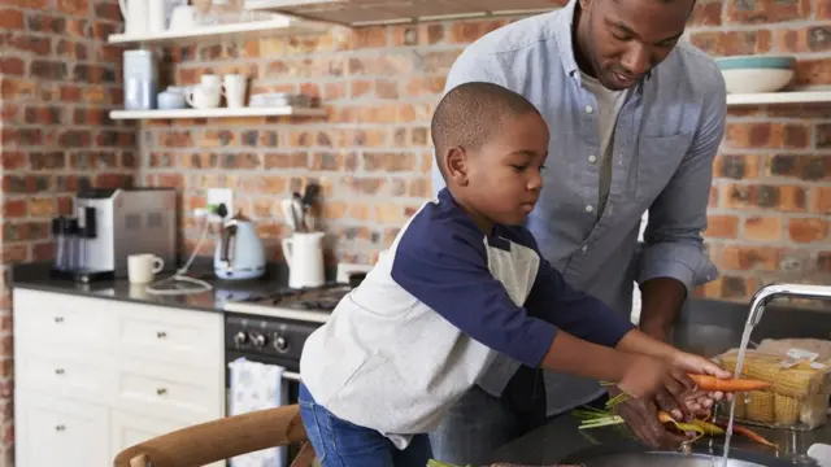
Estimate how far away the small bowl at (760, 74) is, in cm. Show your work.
Edge pixels: (716, 64), (795, 61)
Actual span ≈ 19.9 cm
Apparent span = sqrt((795 - 716)^2 + (64 - 61)^2) = 79 px
Focal length ≈ 930 px
Depth = focal length * actual span / apparent span = 930 * 19.9 / 79 = 234.3 cm
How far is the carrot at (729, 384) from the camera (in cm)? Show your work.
Edge pixels: (691, 380), (770, 386)
Actual span ≈ 10.2 cm
Apparent span = sqrt((770 - 691)^2 + (386 - 380)^2) = 79 px
Depth = focal length * actual span / apparent span = 930 * 10.2 / 79 = 120.1 cm
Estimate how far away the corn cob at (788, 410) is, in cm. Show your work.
Edge pixels: (786, 395), (786, 426)
Actual span ≈ 4.9 cm
Apparent span = 426 - 395 = 31 px
Depth = focal length * actual span / apparent span = 930 * 4.9 / 31 = 147.0 cm
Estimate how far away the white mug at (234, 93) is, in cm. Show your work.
Edge pixels: (235, 73), (235, 108)
Actual span ≈ 13.1 cm
Apparent span = 108 - 73 = 35 px
Depth = focal length * actual span / apparent span = 930 * 13.1 / 35 = 348.1 cm
